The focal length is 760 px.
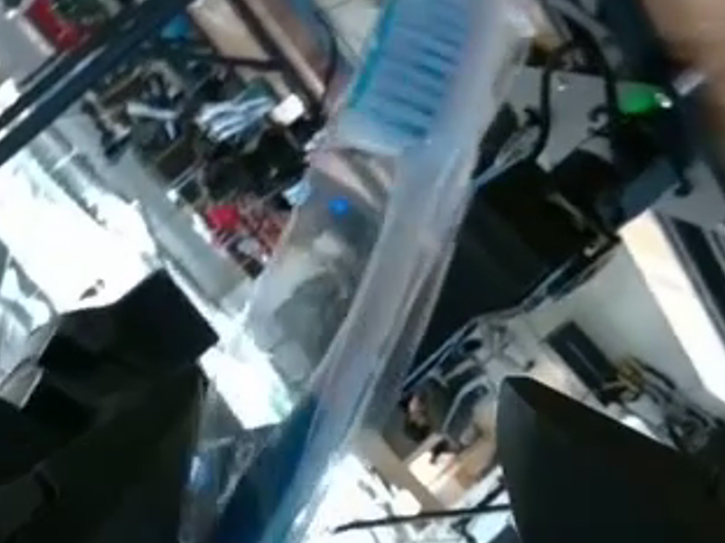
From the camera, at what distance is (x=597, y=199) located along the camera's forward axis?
0.511 meters

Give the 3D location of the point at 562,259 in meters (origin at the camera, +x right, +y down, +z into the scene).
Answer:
(0.124, -0.007, 0.487)

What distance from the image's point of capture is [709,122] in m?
0.496

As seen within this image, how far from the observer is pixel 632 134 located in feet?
1.697

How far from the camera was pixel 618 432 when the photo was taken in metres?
0.084

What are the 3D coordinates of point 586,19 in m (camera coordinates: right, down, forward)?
(0.133, -0.152, 0.468)

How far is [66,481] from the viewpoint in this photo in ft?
0.223

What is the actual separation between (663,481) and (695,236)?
22.37 inches

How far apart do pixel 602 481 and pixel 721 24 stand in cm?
40.9

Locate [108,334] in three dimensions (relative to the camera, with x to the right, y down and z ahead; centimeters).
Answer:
(-7.7, 1.9, 22.2)

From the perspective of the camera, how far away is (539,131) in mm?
557

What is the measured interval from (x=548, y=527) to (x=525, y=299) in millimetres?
405

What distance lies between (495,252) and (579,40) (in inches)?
5.85

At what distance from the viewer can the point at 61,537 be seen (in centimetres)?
5.8

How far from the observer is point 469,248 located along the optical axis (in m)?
0.499

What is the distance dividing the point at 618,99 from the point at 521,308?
0.490 ft

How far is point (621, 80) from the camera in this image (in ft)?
1.613
